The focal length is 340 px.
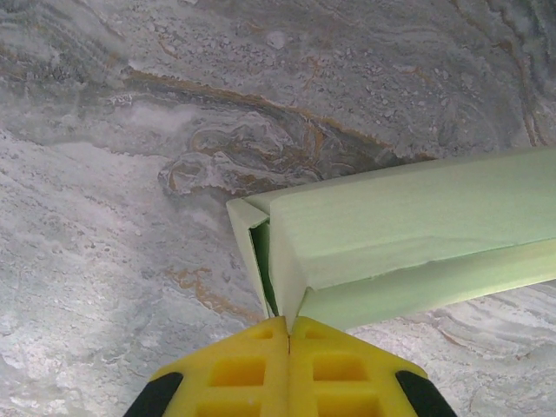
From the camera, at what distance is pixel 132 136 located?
0.198m

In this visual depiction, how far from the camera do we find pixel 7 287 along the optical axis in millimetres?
198

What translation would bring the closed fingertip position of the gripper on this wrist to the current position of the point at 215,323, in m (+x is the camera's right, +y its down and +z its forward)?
(-0.044, 0.038, 0.123)

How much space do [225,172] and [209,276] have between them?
0.214 ft

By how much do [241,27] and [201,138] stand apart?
0.069m

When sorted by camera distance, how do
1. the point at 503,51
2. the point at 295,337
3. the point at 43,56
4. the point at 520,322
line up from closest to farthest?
1. the point at 295,337
2. the point at 43,56
3. the point at 503,51
4. the point at 520,322

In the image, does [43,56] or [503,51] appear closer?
[43,56]

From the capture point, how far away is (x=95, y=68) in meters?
0.191

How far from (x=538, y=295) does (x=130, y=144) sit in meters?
0.295

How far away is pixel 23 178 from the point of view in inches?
7.58

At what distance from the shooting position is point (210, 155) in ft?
0.670

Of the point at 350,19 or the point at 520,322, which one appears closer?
the point at 350,19

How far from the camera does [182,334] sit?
21.4 centimetres

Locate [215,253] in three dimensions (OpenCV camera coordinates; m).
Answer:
(-0.042, 0.027, 0.211)

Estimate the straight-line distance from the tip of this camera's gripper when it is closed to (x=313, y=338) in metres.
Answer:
0.017

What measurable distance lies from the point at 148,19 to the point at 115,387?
22.2 centimetres

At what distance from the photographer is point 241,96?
20.3 centimetres

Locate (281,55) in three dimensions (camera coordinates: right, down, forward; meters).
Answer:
(0.000, -0.092, 0.203)

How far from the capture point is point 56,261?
0.200m

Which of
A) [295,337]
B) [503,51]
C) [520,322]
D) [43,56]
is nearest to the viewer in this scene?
[295,337]

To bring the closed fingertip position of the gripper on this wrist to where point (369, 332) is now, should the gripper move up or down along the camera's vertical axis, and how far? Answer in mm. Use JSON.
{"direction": "down", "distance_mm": 48}

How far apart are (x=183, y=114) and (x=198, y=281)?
101mm

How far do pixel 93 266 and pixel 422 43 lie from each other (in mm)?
245

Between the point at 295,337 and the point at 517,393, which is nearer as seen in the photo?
the point at 295,337

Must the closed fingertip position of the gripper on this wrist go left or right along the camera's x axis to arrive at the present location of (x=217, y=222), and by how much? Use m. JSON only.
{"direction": "left", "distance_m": 0.041}

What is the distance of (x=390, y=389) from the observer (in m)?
0.057

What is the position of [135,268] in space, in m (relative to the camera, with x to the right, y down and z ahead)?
(-0.089, 0.036, 0.206)
